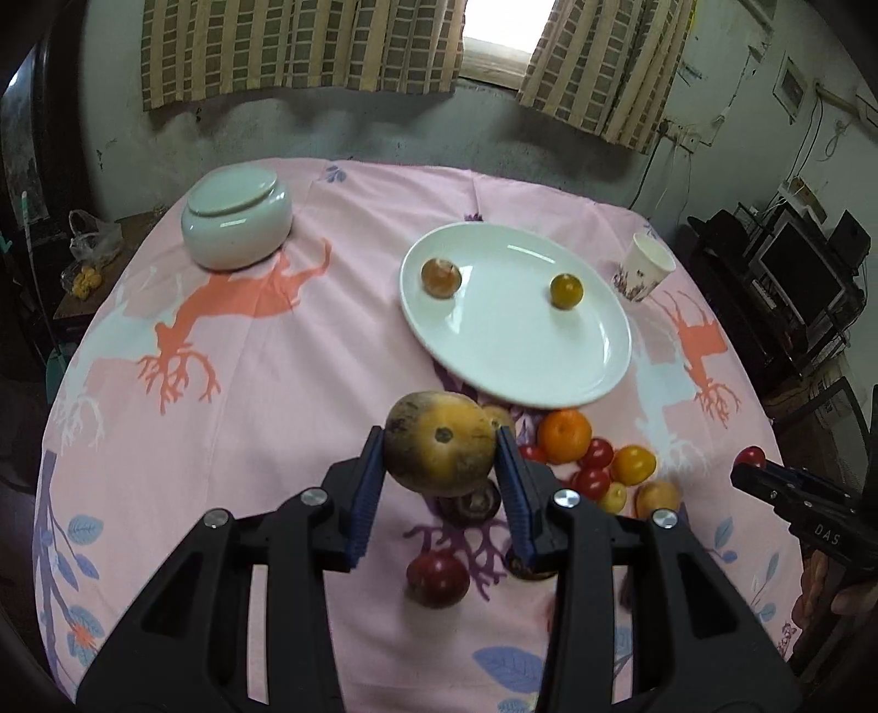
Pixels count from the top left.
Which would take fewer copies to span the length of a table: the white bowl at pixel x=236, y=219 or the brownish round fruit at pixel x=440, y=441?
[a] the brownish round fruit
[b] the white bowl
b
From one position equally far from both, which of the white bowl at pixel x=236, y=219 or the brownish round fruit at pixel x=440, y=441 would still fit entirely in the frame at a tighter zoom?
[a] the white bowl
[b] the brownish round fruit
b
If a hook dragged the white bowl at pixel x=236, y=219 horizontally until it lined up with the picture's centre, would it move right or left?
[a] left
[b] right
b
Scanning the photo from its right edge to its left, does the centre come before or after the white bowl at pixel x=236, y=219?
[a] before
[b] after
a
